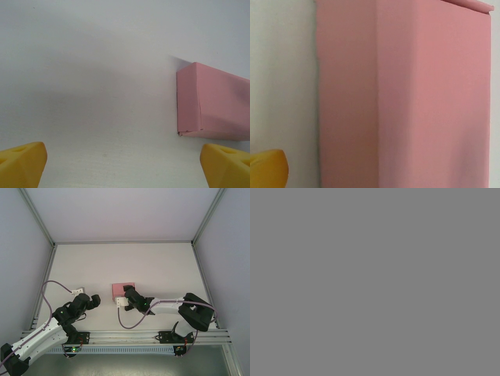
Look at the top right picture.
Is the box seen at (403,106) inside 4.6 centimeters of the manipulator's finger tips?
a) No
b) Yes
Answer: b
